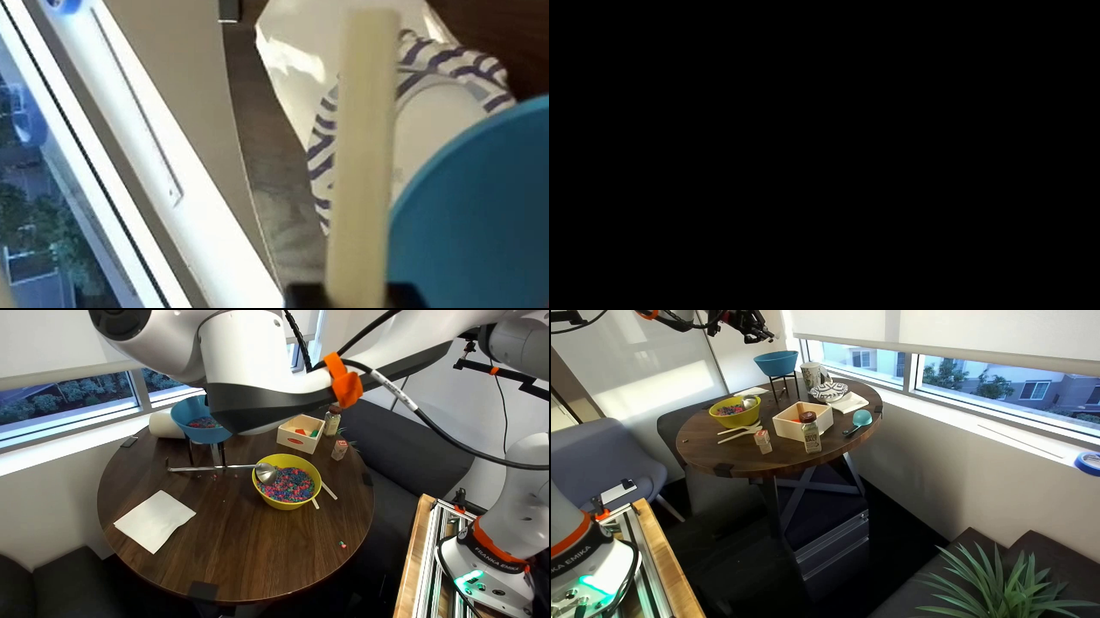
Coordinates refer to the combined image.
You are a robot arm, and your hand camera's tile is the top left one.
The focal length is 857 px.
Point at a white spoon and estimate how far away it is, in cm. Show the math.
Location: (366, 144)
Opposite edges: (331, 212), (390, 216)
Size in pixels = √((390 − 331)² + (216 − 212)²) = 59 px
True size ≈ 1.1 cm
Distance = focal length × true size ÷ size in pixels = 857 × 1.1 ÷ 59 = 16.0 cm
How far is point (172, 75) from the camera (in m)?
1.065
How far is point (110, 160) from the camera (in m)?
1.136
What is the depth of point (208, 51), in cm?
111.7
